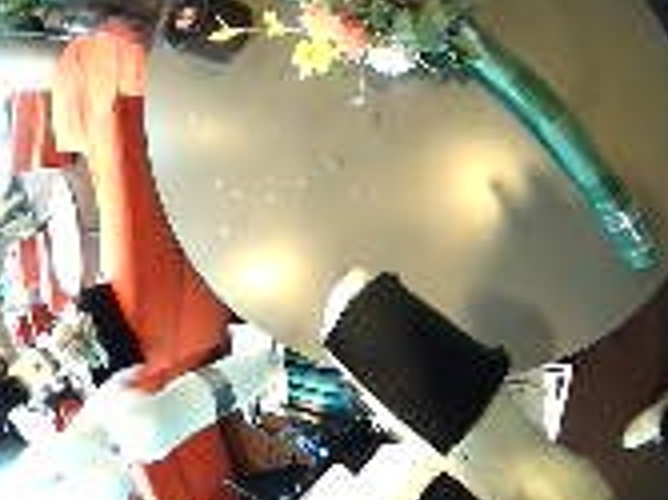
[INFO] proximity winner the point at (262,442) vs the point at (202,146): the point at (202,146)
[INFO] depth at the point at (38,118): 2147 mm
[INFO] the point at (250,162) camera depth: 458 mm
